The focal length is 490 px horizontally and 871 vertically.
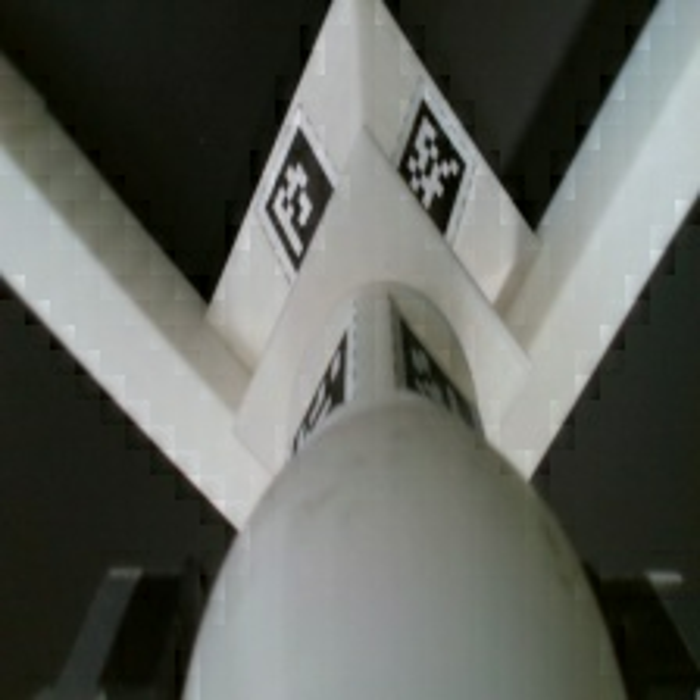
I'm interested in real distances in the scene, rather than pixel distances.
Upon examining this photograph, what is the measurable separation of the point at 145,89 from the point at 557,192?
14.7 cm

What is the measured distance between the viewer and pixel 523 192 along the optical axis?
18.2 cm

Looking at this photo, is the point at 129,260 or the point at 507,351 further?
the point at 129,260

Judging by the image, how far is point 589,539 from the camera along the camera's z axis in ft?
0.71

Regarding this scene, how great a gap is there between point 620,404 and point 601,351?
5.0 cm

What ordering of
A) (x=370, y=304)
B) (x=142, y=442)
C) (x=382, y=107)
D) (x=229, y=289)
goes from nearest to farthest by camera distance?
(x=370, y=304)
(x=382, y=107)
(x=229, y=289)
(x=142, y=442)

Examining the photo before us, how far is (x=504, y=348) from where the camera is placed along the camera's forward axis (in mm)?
126

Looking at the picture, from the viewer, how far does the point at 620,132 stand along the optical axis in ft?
0.53

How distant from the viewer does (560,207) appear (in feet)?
0.58

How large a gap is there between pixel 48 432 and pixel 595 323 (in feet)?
0.67

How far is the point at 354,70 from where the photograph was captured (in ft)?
0.51

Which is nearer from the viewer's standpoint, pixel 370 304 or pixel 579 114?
pixel 370 304

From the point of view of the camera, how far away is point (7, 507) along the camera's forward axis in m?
0.20

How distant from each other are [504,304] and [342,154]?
0.221 feet

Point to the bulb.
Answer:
[392,517]

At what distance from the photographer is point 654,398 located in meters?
0.20

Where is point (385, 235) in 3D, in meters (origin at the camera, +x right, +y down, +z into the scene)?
(0.007, -0.015, 0.119)

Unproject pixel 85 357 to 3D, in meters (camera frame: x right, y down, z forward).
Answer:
(-0.085, 0.002, 0.156)
